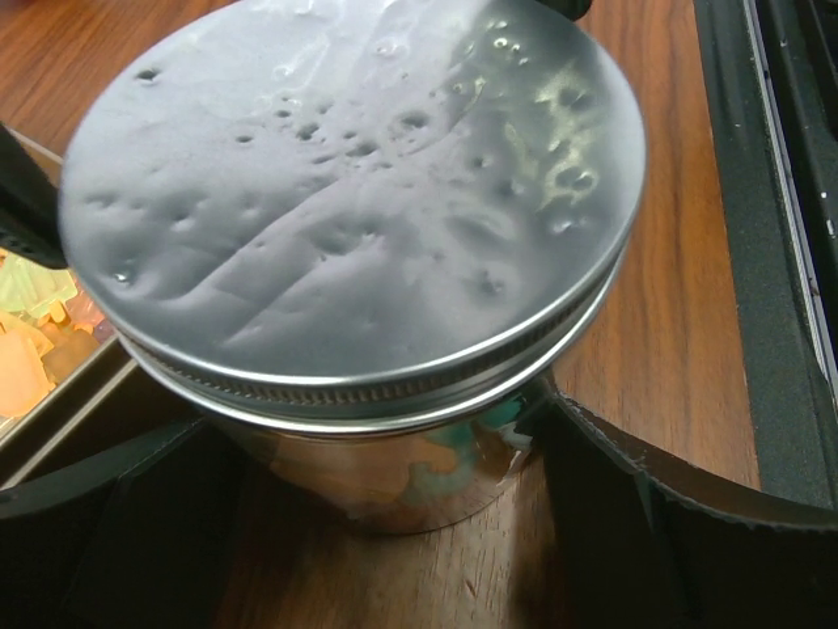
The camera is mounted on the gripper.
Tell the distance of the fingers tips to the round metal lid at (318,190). 9.0 cm away.
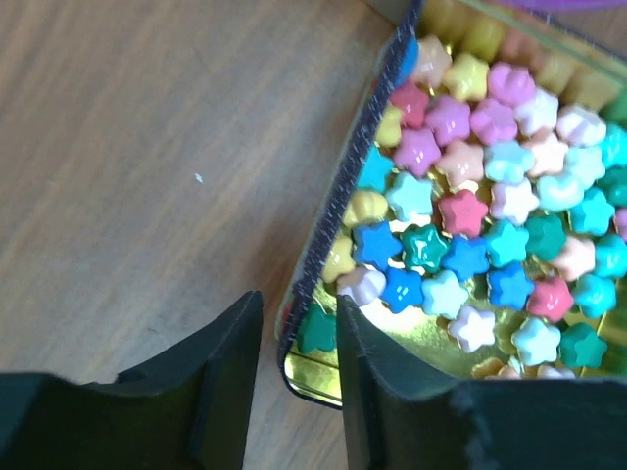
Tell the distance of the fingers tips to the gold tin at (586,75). 16.0 cm away.
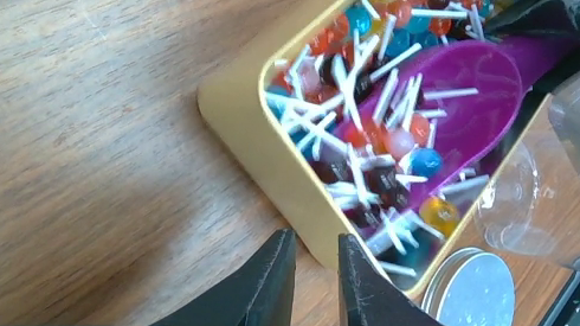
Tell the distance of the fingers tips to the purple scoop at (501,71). 13.4 cm away.
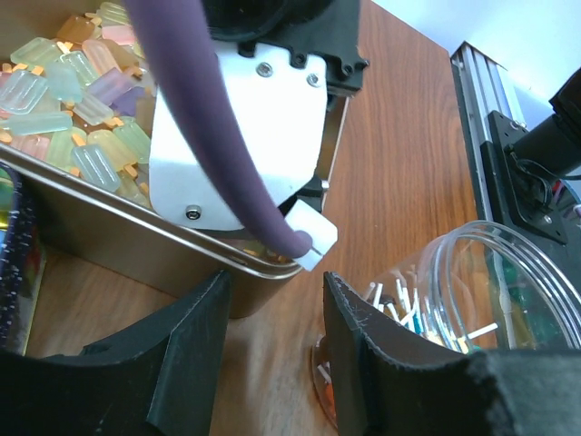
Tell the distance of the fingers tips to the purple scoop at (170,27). 11.9 cm away.
